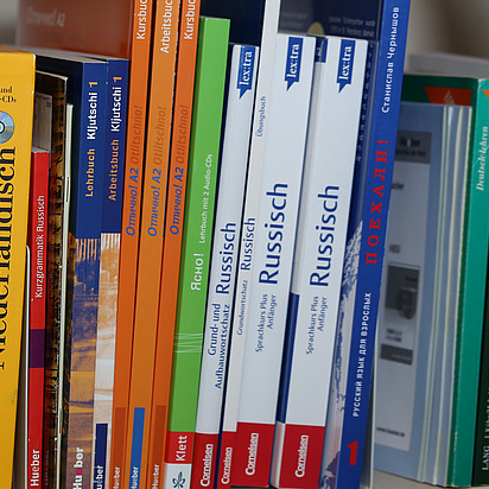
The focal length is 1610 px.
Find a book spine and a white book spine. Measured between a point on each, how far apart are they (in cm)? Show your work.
Book spine: pixel (191, 247), depth ≈ 93.0 cm
White book spine: pixel (271, 259), depth ≈ 95.1 cm
Offset in the image plane ≈ 5.0 cm
Depth offset = 95.1 - 93.0 = 2.1 cm
Straight-line distance = √(offset in the image plane² + depth offset²) = √(5.0² + 2.1²) = 5.4 cm
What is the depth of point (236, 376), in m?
0.955
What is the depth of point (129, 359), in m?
0.926
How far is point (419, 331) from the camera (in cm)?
102.6
